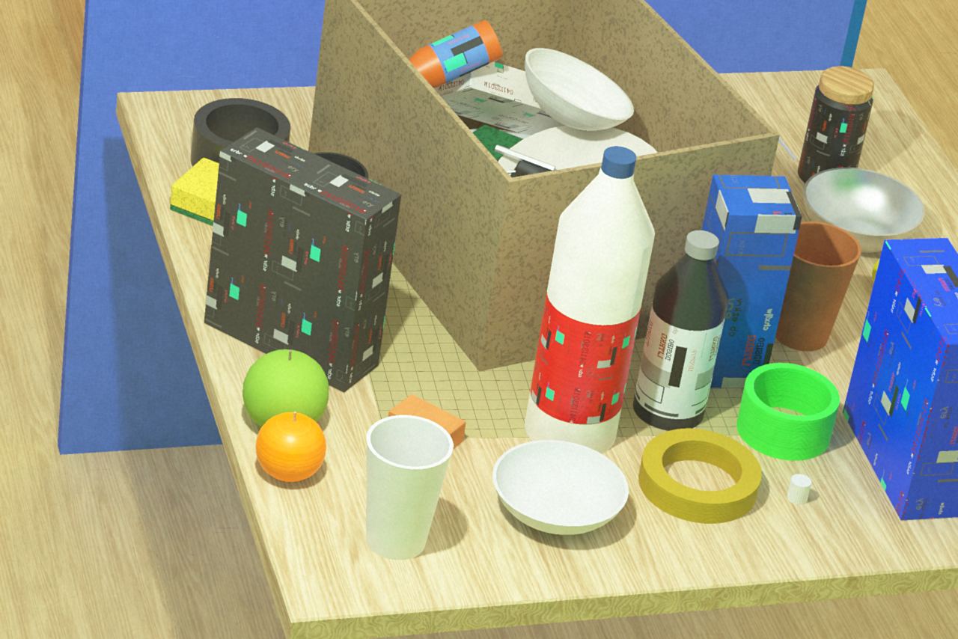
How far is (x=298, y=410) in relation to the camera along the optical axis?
2870 mm

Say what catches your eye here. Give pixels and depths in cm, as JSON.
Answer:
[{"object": "jar", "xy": [837, 121], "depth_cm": 332.4}]

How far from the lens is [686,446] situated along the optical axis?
2.95m

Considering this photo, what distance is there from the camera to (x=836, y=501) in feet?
9.63

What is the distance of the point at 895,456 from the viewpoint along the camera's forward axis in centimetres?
293.0

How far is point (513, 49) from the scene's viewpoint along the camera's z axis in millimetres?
3351

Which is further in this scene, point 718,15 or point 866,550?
point 718,15

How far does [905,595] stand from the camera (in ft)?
12.47

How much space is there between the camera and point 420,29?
3.27 m

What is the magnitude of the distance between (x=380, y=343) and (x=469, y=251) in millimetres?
124

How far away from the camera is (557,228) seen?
297.0 centimetres

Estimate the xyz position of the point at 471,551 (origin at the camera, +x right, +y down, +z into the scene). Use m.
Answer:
(-0.006, 0.209, 2.807)

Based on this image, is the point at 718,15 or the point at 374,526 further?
the point at 718,15

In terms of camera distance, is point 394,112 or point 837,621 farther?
point 837,621

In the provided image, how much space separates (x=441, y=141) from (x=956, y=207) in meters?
0.67

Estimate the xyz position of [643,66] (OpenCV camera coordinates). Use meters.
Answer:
(0.170, -0.263, 3.238)

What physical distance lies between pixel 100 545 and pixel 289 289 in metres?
0.83

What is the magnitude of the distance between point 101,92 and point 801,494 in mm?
1035
